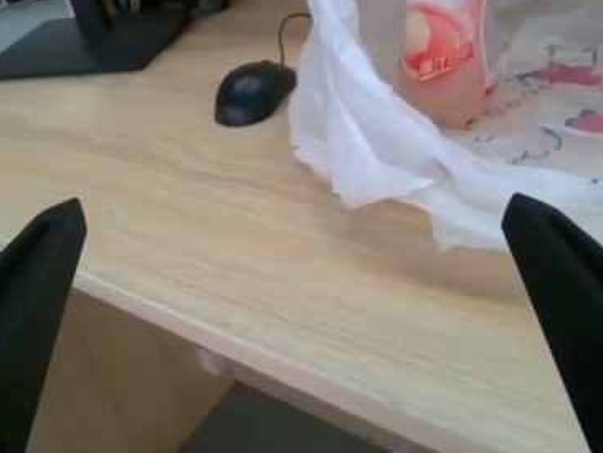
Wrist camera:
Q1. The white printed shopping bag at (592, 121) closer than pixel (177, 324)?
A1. No

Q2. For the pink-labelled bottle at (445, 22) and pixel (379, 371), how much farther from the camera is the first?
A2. About 113 mm

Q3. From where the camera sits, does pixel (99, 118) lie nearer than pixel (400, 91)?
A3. No

